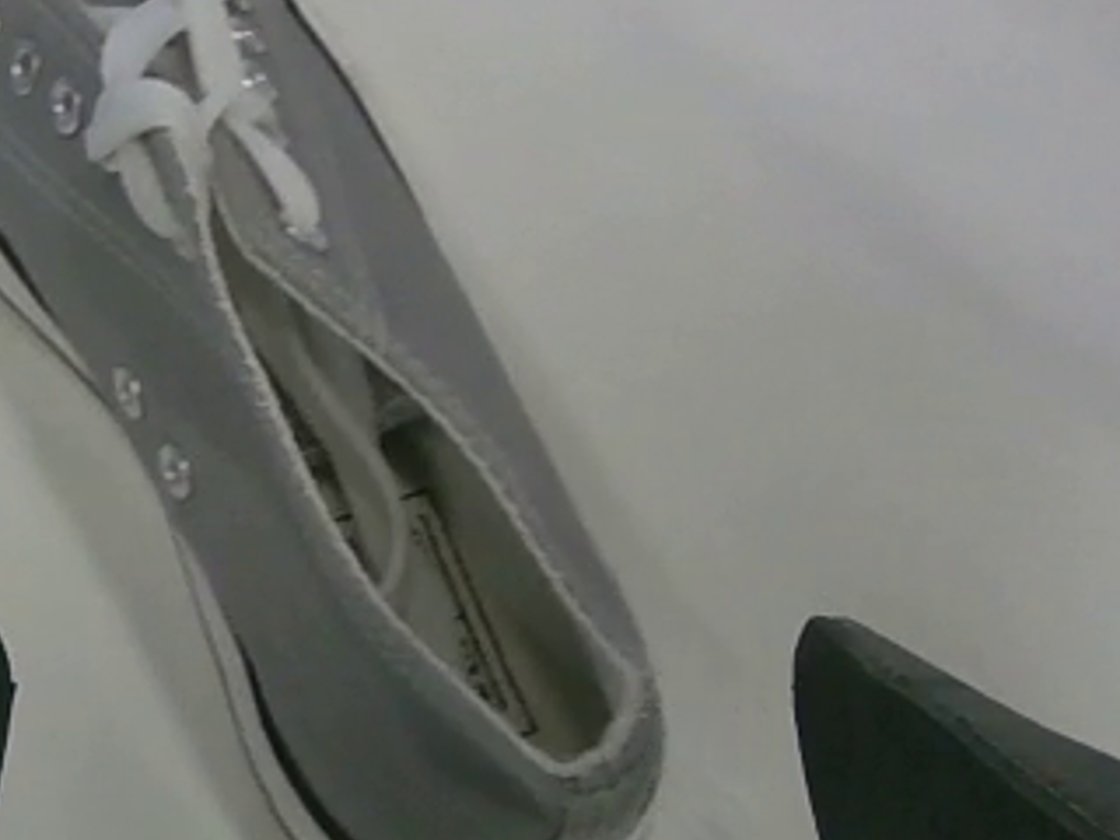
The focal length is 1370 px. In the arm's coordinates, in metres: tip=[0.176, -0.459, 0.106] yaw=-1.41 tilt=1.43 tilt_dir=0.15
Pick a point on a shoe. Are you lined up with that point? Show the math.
Shoe: pixel (162, 166)
Where the gripper would land if lowered vertically: (378, 771)
Gap right in the image ≈ -0.034 m
Gap up in the image ≈ 0.079 m
Image right, in the arm's axes = (cos(yaw), sin(yaw)) = (cos(-1.41), sin(-1.41)) = (0.160, -0.987)
Image up, in the arm's axes = (-sin(yaw), cos(yaw)) = (0.987, 0.160)
Move = gap right * image right + gap up * image up = -0.034 * (0.160, -0.987) + 0.079 * (0.987, 0.160) = (0.073, 0.046) m
Goal = tip + move = (0.176, -0.459) + (0.073, 0.046) = (0.249, -0.413) m
Length of the move = sqrt(0.073^2 + 0.046^2) = 0.086 m
Lined up (within 0.02 m)? 0.086 >= 0.02, so no
